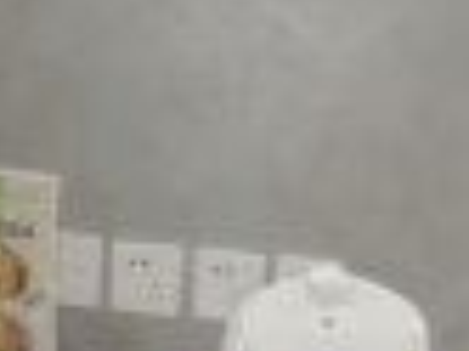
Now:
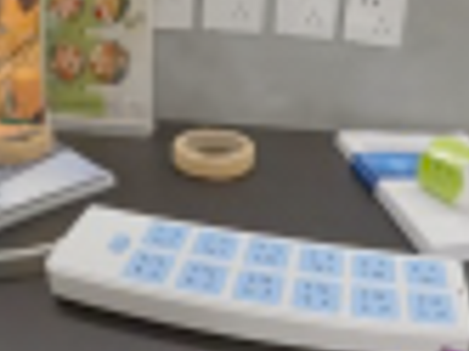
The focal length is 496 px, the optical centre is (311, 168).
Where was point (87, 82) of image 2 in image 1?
out of view
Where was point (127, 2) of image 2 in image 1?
[25, 276]
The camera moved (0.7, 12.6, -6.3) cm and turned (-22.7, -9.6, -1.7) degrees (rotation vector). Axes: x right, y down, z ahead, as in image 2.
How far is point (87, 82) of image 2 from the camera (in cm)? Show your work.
Same point in image 1: out of view, so can't triangulate
Estimated depth ≈ 64.2 cm
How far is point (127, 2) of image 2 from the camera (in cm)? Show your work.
Same point in image 1: (25, 276)
Lens distortion: too large to triangulate
Estimated depth ≈ 60.1 cm
